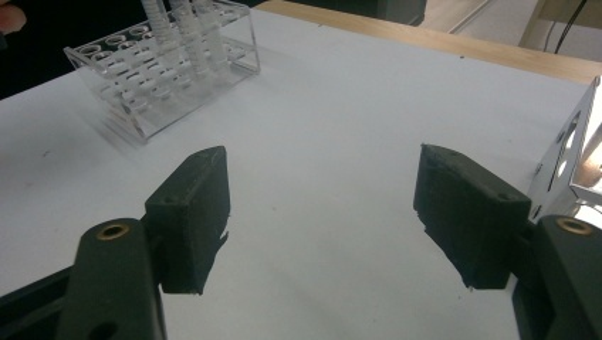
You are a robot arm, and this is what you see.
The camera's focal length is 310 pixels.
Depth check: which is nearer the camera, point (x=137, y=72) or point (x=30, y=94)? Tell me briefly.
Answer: Point (x=137, y=72) is closer.
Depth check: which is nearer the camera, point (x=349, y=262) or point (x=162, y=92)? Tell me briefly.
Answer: Point (x=349, y=262) is closer.
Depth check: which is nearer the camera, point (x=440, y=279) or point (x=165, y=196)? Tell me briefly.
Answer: Point (x=165, y=196) is closer.
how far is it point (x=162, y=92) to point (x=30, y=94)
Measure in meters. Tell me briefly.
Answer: Around 0.221 meters.
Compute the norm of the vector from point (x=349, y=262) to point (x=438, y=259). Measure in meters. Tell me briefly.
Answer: It's about 0.053 meters.
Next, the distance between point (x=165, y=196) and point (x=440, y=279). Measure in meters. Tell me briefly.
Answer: 0.165 meters or so.
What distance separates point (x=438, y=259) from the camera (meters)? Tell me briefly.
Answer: Looks like 0.186 meters.
